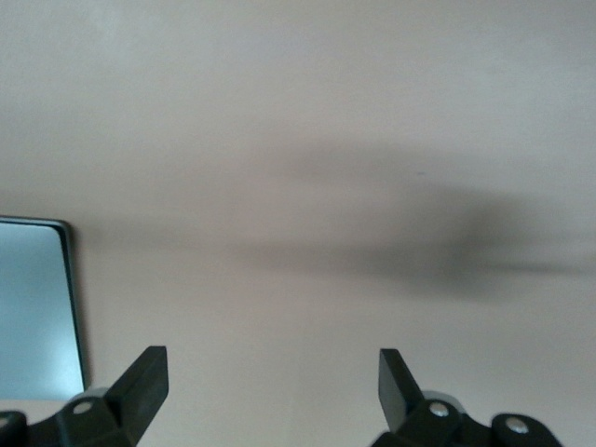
farther item, the spot at pixel [310, 374] vs the spot at pixel [58, 68]: the spot at pixel [310, 374]
camera-to-spot at pixel [186, 60] distance: 0.30 m
measured depth of the spot at pixel [238, 100]: 0.31 m
the spot at pixel [10, 191] depth estimate: 0.32 m
